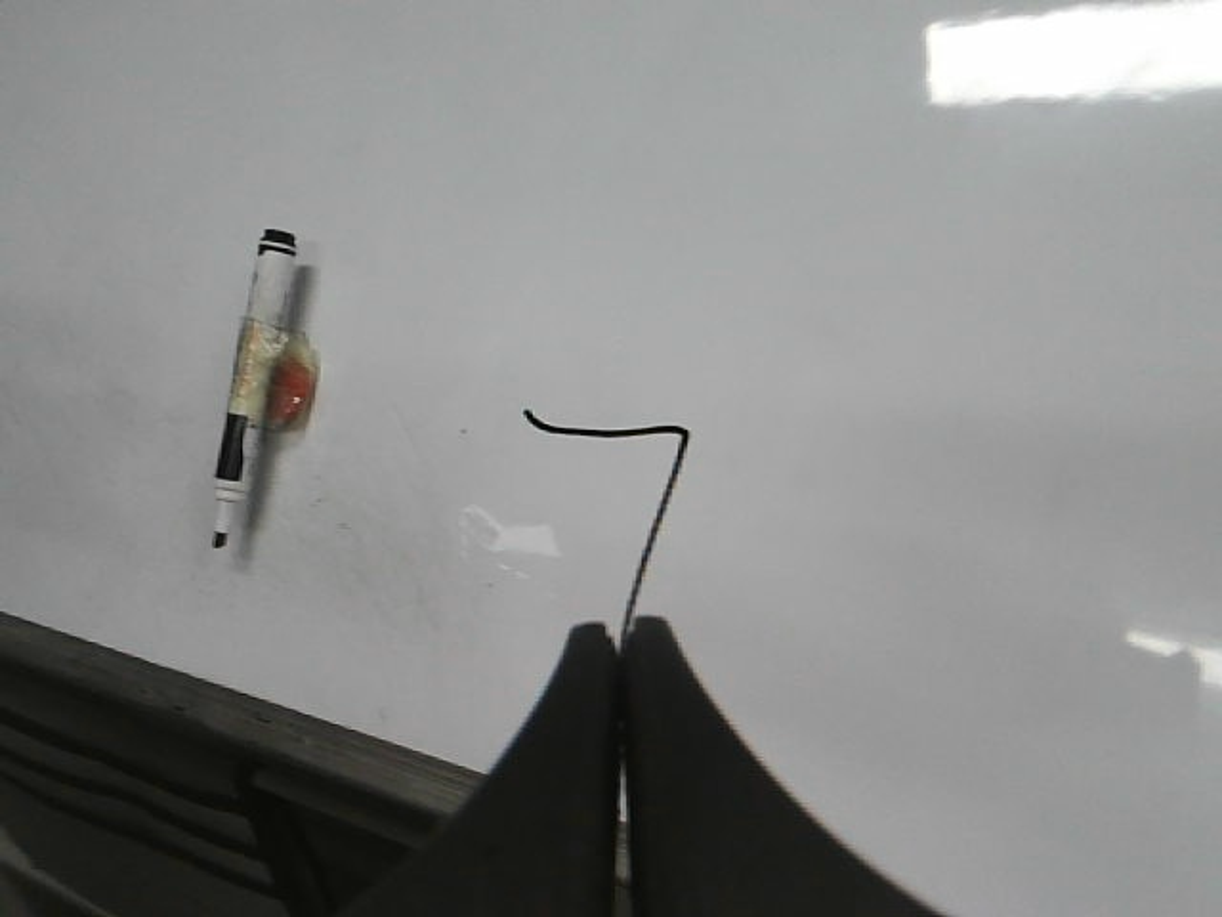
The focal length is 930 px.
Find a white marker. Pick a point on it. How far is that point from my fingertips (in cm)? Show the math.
Where the fingertips would meet: at (624, 692), depth ≈ 11.7 cm
White marker: at (260, 342), depth ≈ 39.3 cm
Ahead = object depth − fingertip depth = 39.3 − 11.7 = 27.6 cm
Right of the fingertips ≈ -15.0 cm
Down from the fingertips ≈ -7.2 cm
Distance = √(ahead² + right² + down²) = √(27.6² + (-15.0)² + (-7.2)²) = 32.2 cm
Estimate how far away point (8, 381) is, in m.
0.502
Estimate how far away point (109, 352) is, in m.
0.468
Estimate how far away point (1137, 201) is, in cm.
27.5
